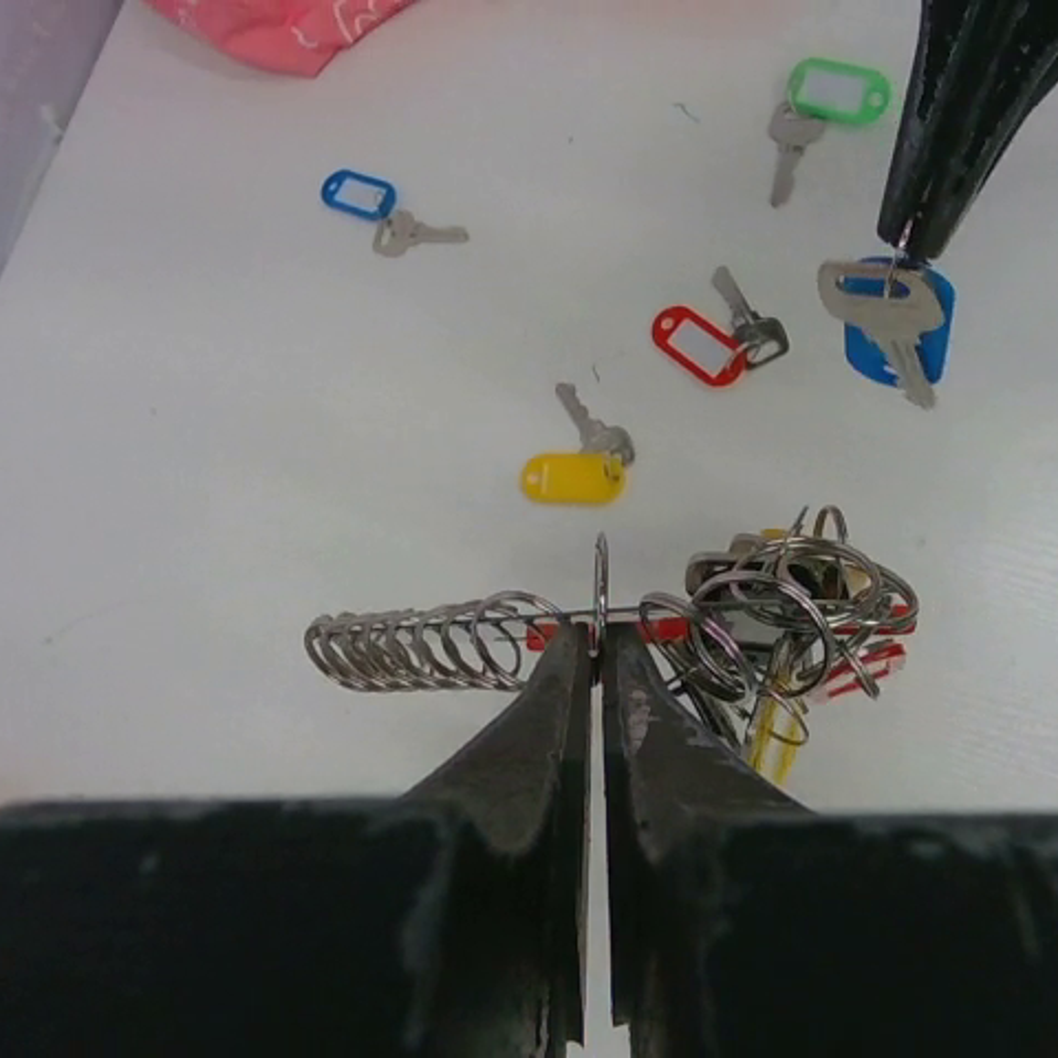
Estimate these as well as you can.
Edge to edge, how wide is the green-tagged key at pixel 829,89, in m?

Approximately 0.024 metres.

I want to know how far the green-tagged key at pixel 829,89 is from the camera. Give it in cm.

Approximately 38.1 centimetres.

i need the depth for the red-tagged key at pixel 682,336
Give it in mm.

Approximately 384 millimetres.

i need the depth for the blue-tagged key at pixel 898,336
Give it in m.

Approximately 0.177 metres.

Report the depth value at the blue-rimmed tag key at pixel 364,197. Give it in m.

Approximately 0.448 metres.

